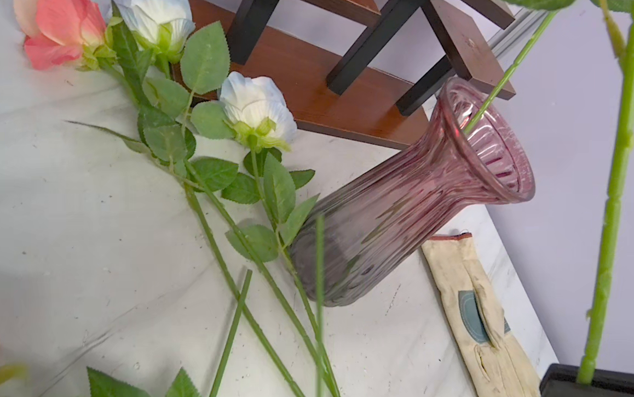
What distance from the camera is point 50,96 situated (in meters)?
0.32

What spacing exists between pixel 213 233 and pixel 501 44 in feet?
2.15

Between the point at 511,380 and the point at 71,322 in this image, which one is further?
the point at 511,380

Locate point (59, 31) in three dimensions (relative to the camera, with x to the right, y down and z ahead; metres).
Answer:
(-0.204, -0.123, 0.313)

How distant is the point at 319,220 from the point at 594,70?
0.57 m

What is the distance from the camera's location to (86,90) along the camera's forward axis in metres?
0.35

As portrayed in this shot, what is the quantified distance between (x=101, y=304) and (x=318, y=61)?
42.5 cm

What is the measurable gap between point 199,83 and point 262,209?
0.13 m

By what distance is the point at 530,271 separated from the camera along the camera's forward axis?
655mm

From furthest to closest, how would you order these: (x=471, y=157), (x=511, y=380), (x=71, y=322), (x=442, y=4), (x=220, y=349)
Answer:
(x=442, y=4)
(x=511, y=380)
(x=220, y=349)
(x=71, y=322)
(x=471, y=157)

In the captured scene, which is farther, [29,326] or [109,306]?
[109,306]

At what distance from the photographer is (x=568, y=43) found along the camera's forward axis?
0.63 meters

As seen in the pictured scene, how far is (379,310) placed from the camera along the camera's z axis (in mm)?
415

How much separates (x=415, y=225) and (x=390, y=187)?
3.5cm

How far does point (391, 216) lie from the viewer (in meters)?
0.29

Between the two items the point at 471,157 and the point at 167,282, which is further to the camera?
the point at 167,282

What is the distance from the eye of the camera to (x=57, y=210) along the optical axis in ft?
0.93

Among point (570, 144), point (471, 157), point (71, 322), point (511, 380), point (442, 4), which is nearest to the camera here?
point (471, 157)

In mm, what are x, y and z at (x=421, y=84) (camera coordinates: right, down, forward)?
(173, -173, 607)

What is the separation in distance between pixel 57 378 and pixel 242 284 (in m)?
0.14

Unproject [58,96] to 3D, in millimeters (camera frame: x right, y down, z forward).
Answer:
(-216, -79, 329)

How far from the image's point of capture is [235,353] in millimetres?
302

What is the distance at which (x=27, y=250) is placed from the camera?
261mm
